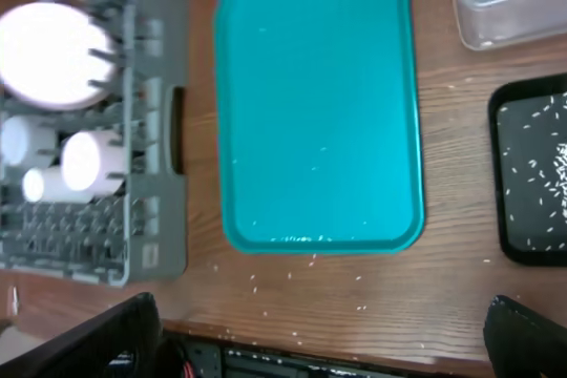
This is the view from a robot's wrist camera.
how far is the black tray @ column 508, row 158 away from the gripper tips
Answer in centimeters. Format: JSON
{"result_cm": 35.8}
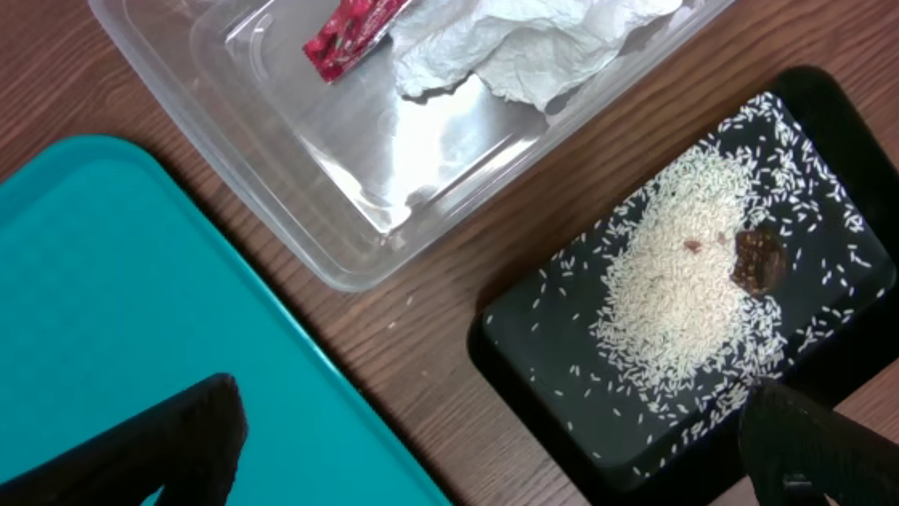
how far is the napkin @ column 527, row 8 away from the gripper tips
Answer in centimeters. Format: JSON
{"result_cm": 22.4}
